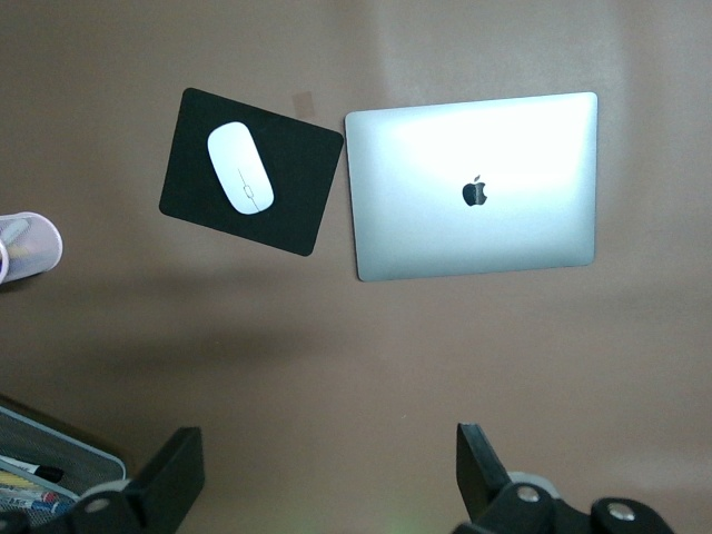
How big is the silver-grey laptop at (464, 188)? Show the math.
Actual size ≈ 30.2 cm
Endpoints: (352, 197), (594, 178)
Apparent size = √((594 − 352)² + (197 − 178)²) = 243 px
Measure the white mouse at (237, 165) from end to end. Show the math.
Actual size ≈ 11.0 cm
Endpoints: (222, 126), (256, 212)
Apparent size = √((256 − 222)² + (212 − 126)²) = 92 px
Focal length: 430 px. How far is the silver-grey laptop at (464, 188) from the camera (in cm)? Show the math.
Distance from the camera = focal length × actual size / apparent size = 430 × 30.2 / 243 = 53.4 cm
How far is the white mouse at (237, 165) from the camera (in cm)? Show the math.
Distance from the camera = focal length × actual size / apparent size = 430 × 11.0 / 92 = 51.4 cm
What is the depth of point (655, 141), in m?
0.52
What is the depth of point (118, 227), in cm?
56.2
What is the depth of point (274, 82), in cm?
52.2
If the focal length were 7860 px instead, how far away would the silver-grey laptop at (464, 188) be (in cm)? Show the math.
Distance from the camera = focal length × actual size / apparent size = 7860 × 30.2 / 243 = 976.8 cm
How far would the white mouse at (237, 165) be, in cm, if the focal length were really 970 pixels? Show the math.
Distance from the camera = focal length × actual size / apparent size = 970 × 11.0 / 92 = 116.0 cm
